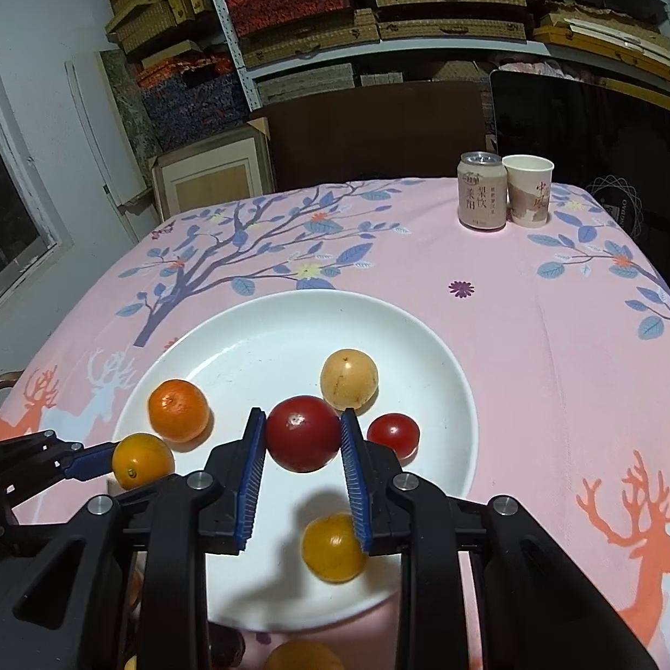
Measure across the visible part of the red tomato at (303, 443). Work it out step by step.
Physical span ≈ 2.8 cm
Endpoints: (303, 395), (303, 472)
Apparent span = 472 - 395 = 77 px
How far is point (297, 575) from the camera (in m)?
0.154
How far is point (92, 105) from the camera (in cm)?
103.8
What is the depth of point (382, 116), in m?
1.012
